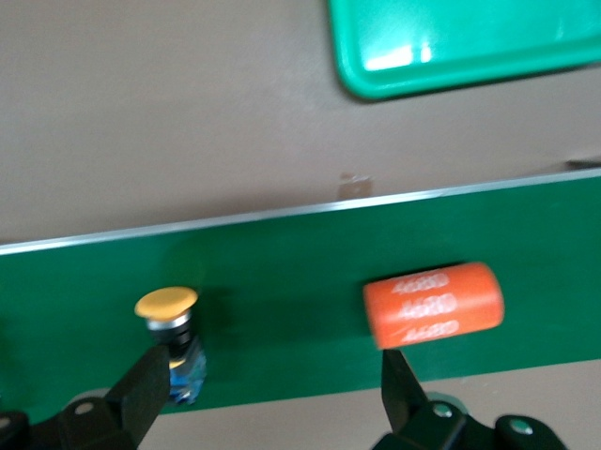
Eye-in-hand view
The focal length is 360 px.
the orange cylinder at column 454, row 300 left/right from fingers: right by 4.3 inches
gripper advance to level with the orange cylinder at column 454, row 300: 2.7 inches
